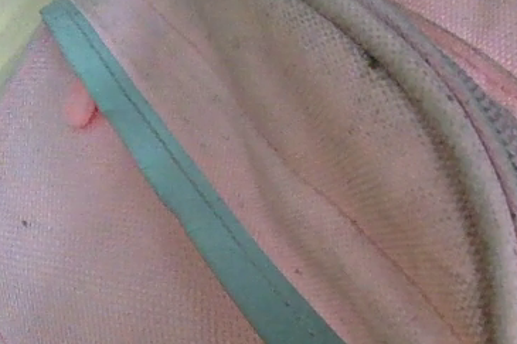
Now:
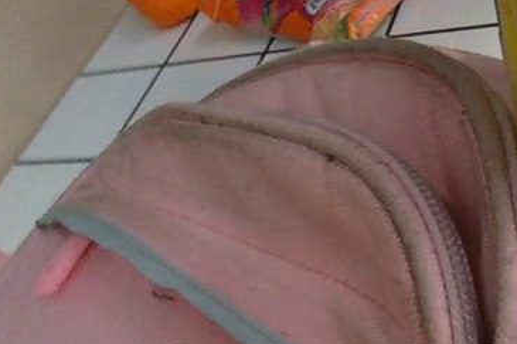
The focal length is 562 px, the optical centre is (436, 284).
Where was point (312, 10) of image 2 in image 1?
out of view
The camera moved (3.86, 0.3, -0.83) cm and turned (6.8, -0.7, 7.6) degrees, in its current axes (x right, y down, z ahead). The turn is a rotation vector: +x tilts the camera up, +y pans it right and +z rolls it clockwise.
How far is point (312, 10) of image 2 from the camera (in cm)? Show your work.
Match in image 1: out of view, so can't triangulate
Depth ≈ 37.4 cm
